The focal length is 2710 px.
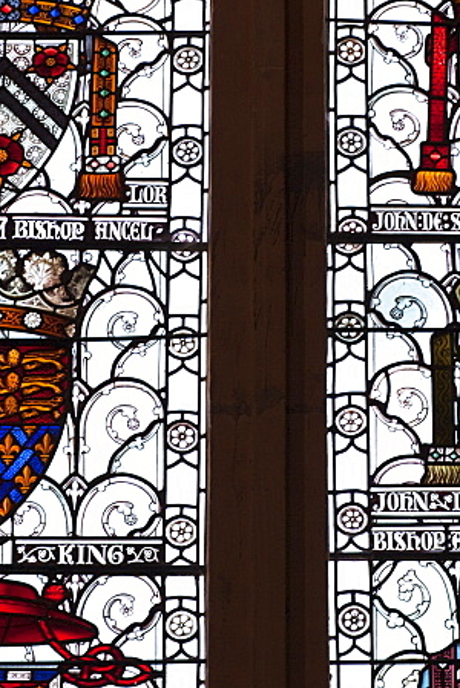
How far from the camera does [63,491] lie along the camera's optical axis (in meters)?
6.93

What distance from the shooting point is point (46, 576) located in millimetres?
6849

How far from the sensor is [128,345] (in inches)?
278

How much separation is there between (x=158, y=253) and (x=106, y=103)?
45cm

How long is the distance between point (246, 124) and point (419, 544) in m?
1.21

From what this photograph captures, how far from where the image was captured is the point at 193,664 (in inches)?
266

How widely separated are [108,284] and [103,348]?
18cm

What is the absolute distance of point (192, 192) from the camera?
720 centimetres

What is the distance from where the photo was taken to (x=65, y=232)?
717cm

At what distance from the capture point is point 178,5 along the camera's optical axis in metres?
7.40

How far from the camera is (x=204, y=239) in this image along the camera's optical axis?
7147 mm

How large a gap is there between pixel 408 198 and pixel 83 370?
0.98 meters

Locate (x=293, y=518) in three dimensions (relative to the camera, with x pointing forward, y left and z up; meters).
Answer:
(6.82, -0.16, -0.44)

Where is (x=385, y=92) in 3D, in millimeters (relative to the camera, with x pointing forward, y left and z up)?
(7299, -421, 680)

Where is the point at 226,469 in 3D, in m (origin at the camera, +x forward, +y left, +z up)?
(6.84, 0.01, -0.32)

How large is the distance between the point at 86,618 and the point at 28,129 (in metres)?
1.35

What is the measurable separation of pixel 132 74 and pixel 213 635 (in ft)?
5.20

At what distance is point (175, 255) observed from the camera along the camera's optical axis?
715 centimetres
